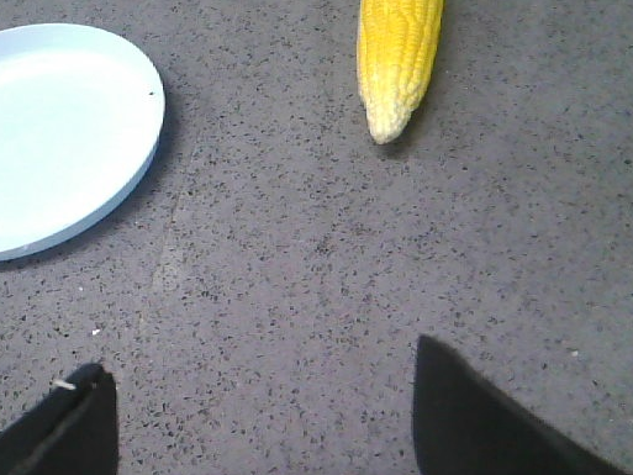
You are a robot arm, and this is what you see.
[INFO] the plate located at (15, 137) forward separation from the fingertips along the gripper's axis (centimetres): 27.7
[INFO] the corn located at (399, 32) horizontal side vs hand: right
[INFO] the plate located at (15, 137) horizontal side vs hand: left
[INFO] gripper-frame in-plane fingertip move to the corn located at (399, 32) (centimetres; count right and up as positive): (7.5, 5.8)
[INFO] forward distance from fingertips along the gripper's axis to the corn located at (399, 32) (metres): 0.264
